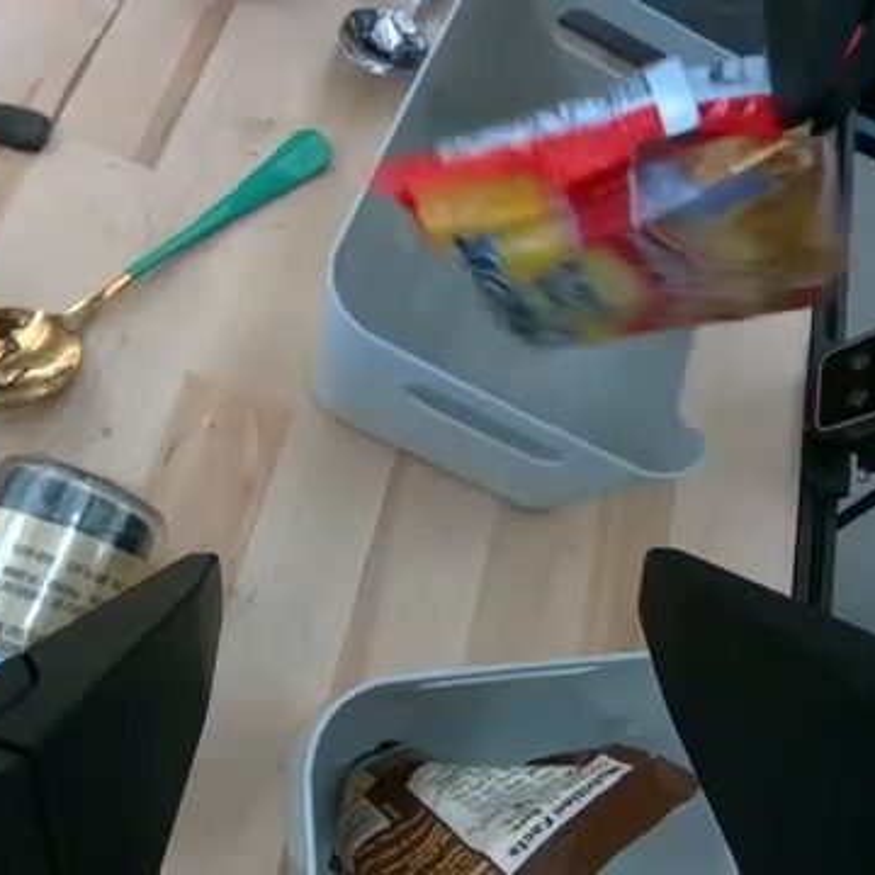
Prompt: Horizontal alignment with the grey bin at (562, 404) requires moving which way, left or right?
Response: right

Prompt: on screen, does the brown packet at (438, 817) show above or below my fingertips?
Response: below

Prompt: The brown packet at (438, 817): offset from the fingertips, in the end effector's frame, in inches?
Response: 0.4 right / 4.2 down / 2.5 forward

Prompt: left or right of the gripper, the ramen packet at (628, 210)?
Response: right

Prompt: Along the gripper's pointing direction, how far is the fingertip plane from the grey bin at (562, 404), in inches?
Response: 9.0

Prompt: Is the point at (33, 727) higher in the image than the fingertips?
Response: no

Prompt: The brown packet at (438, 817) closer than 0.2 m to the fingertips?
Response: yes

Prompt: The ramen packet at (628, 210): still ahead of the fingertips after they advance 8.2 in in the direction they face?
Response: no

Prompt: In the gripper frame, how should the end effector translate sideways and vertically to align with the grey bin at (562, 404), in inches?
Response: 3.0 right / 1.7 down

